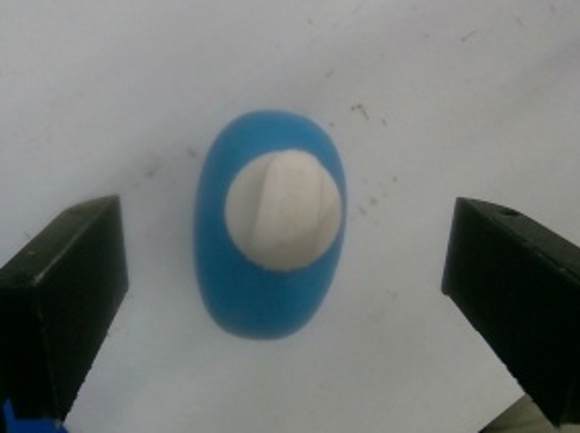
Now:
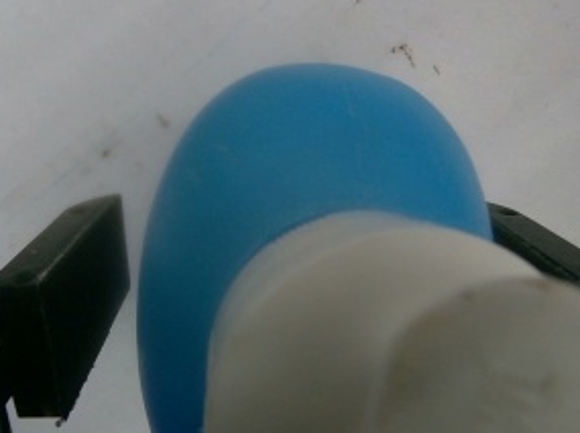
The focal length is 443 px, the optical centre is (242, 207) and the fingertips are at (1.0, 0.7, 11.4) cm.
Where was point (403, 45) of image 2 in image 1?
[360, 105]
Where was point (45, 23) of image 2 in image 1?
[116, 84]
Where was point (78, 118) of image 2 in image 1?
[133, 149]
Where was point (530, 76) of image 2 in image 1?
[451, 128]
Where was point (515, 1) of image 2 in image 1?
[438, 77]
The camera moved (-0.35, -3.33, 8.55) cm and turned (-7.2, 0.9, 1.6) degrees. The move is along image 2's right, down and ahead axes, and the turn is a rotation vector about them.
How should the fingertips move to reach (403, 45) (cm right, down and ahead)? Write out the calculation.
In image 1: (360, 105)
Lens distortion: small
Without the rotation = (360, 105) rotated by (7.2, -0.9, -1.6) degrees = (353, 42)
Shift in x = 353 − 403 = -50 px
Pixels from centre = 353 − 242 = 111 px
Depth = (focal length × move right − pixels from centre × move ahead) / shift = (443 × (-0.35) − 111 × 8.55) / (-50) = (-155.05 − 949.05) / (-50) = -1104.1 / (-50) = 22.1 cm
Right of the camera = (x − centre x) × depth / focal length = (403 − 242) × 22.1 / 443 = 8.0 cm
Down from the camera = (y − centre y) × depth / focal length = (45 − 207) × 22.1 / 443 = -8.1 cm
Offset = (right, down, depth) − fingertips = (8.0, -8.1, 22.1) − (1.0, 0.7, 11.4) = (7.0, -8.8, 10.7) cm
Is that point where the fingertips would close? no
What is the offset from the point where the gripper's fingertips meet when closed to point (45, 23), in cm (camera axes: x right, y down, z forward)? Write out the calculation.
In image 1: (116, 84)
Lens distortion: small
Without the rotation = (116, 84) rotated by (7.2, -0.9, -1.6) degrees = (98, 25)
Shift in x = 98 − 45 = 53 px
Pixels from centre = 98 − 242 = -144 px
Depth = (focal length × move right − pixels from centre × move ahead) / shift = (443 × (-0.35) − (-144) × 8.55) / 53 = (-155.05 − (-1231.2)) / 53 = 1076.15 / 53 = 20.3 cm
Right of the camera = (x − centre x) × depth / focal length = (45 − 242) × 20.3 / 443 = -9.0 cm
Down from the camera = (y − centre y) × depth / focal length = (23 − 207) × 20.3 / 443 = -8.4 cm
Offset = (right, down, depth) − fingertips = (-9.0, -8.4, 20.3) − (1.0, 0.7, 11.4) = (-10.0, -9.1, 8.9) cm
Is that point where the fingertips would close? no
